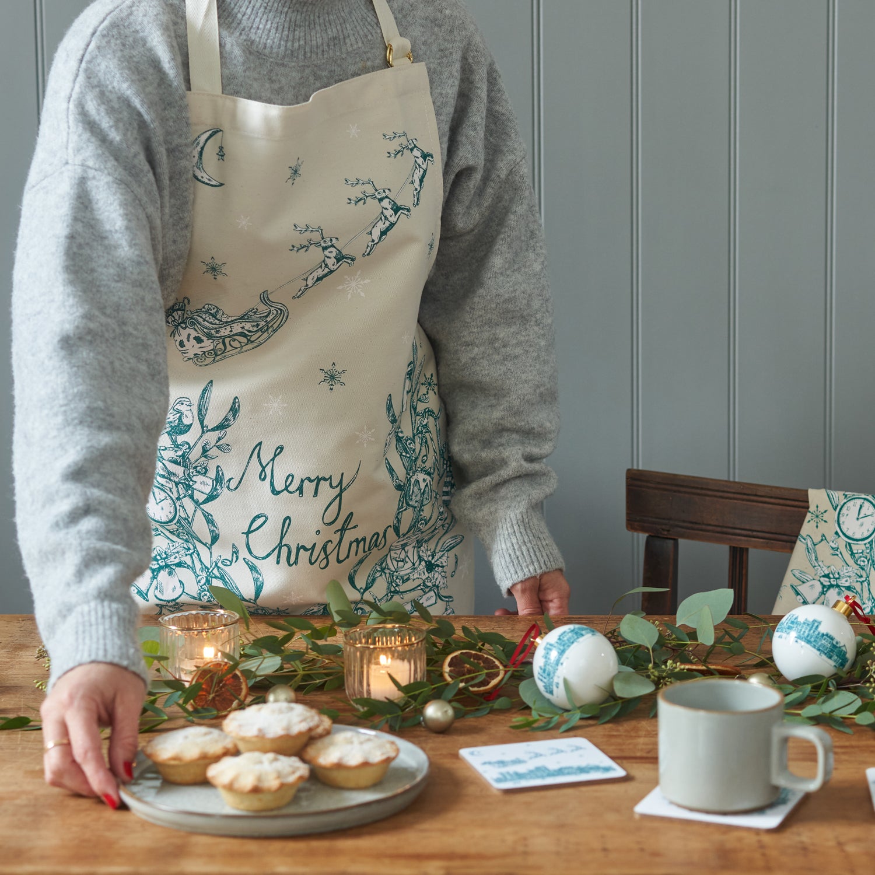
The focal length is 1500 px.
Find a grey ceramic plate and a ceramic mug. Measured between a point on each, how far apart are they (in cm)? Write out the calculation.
Grey ceramic plate: pixel (286, 818), depth ≈ 102.8 cm
Ceramic mug: pixel (730, 745), depth ≈ 104.5 cm
Offset in the image plane ≈ 31.1 cm
Depth offset = 104.5 − 102.8 = 1.7 cm
Distance = √(offset in the image plane² + depth offset²) = √(31.1² + 1.7²) = 31.1 cm
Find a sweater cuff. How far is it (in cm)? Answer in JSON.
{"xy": [98, 640], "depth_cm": 110.1}
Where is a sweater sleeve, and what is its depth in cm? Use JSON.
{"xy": [86, 355], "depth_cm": 124.0}
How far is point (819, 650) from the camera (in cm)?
128.8
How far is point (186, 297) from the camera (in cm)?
159.3
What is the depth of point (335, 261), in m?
1.62
